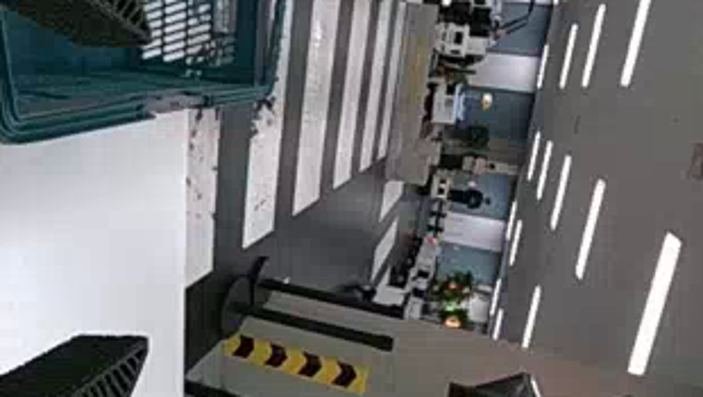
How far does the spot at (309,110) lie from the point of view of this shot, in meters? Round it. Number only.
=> 3.29
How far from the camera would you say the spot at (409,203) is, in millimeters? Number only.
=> 10411
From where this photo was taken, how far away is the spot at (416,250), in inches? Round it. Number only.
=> 488
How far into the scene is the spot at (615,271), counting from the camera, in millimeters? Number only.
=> 4941
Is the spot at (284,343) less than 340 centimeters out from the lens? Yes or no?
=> yes
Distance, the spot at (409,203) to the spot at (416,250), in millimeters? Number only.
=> 2364
